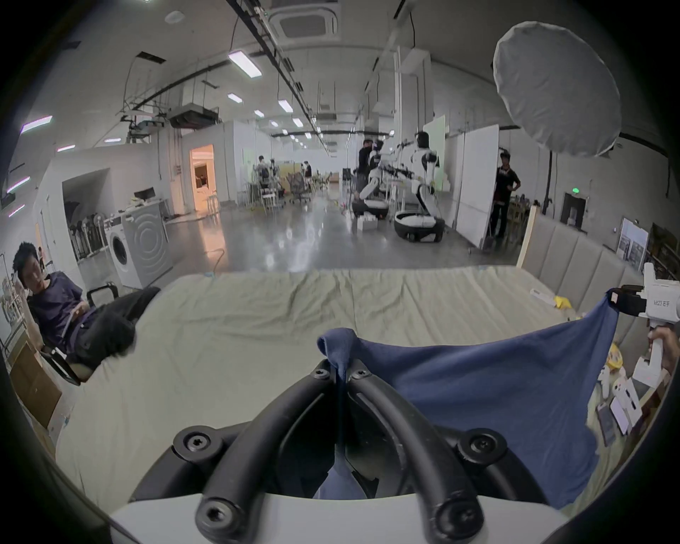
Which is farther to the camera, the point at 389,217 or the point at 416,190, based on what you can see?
the point at 389,217

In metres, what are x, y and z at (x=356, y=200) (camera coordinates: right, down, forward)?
(0.316, -1.376, 3.682)

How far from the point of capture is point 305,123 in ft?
18.227

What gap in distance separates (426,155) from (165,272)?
11.447 feet

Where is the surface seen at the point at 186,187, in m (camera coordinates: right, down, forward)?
(-5.093, -2.832, 5.042)

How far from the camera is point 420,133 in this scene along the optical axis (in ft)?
6.947

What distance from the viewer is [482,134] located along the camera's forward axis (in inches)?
73.69

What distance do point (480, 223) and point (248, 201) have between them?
6019 millimetres

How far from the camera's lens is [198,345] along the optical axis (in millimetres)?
467

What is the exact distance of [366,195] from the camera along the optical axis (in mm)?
3628

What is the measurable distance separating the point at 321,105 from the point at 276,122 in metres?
1.656

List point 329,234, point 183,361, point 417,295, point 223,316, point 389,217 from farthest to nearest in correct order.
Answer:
point 389,217
point 329,234
point 417,295
point 223,316
point 183,361

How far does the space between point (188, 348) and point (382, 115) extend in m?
7.584

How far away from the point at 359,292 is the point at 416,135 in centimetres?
258.6

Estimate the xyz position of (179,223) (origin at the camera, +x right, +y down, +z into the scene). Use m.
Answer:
(-4.492, -1.382, 4.361)

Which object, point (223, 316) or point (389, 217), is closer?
point (223, 316)

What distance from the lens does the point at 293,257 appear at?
2.315 metres

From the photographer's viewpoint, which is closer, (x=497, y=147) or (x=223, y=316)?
(x=223, y=316)

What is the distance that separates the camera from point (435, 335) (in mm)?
526

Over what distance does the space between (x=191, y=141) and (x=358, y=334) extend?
775.1 cm

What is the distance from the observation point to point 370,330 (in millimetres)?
556

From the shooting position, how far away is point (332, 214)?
423.3 centimetres

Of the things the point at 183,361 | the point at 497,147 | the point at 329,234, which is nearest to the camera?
the point at 183,361
